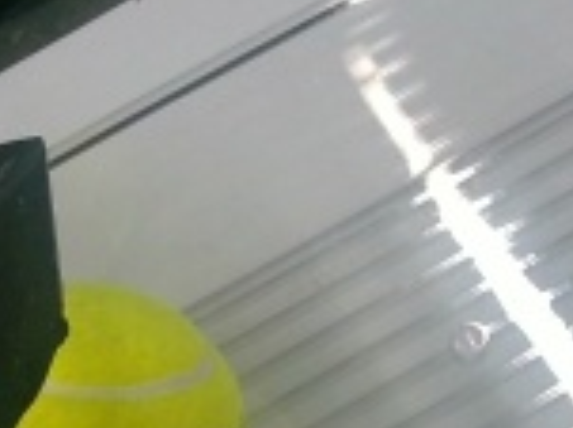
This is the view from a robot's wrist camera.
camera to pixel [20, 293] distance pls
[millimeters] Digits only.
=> 90
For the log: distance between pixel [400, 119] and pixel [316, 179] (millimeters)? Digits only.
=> 31
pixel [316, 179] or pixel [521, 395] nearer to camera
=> pixel [521, 395]
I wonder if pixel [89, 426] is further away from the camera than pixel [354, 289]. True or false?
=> false
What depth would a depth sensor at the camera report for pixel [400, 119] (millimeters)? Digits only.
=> 242
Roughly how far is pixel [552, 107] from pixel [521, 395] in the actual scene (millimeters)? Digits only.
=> 84
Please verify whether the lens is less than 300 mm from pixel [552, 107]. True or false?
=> true
